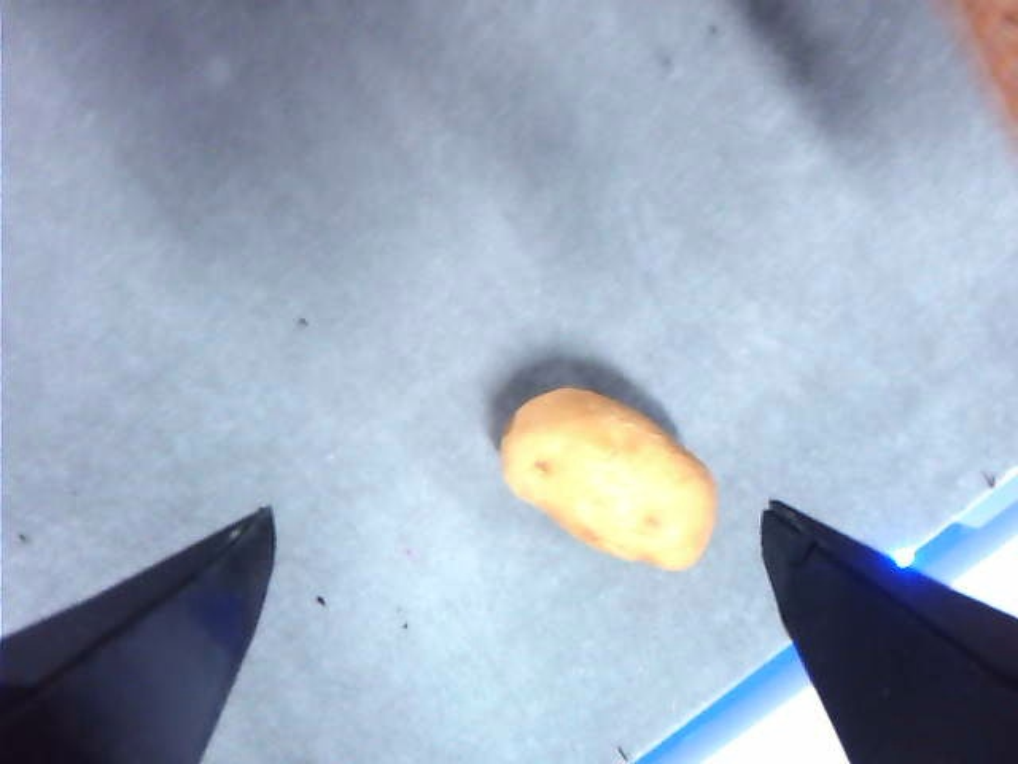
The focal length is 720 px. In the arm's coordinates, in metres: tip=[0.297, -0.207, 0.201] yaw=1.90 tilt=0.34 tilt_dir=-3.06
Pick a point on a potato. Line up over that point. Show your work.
Potato: at (584, 457)
Where the gripper would land: (486, 430)
Error right in the picture ≈ 0.036 m
Error up in the picture ≈ -0.006 m
Picture right, in the arm's axes = (cos(yaw), sin(yaw)) = (cos(1.90), sin(1.90)) = (-0.323, 0.946)
Picture up, in the arm's axes = (-sin(yaw), cos(yaw)) = (-0.946, -0.323)
Move = error right × picture right + error up × picture up = 0.036 × (-0.323, 0.946) + (-0.006) × (-0.946, -0.323) = (-0.006, 0.036) m
Goal = tip + move = (0.297, -0.207) + (-0.006, 0.036) = (0.291, -0.171) m
Length of the move = √((-0.006)² + 0.036²) = 0.036 m
Lined up to begin with (within 0.02 m)? 0.036 ≥ 0.02, so no
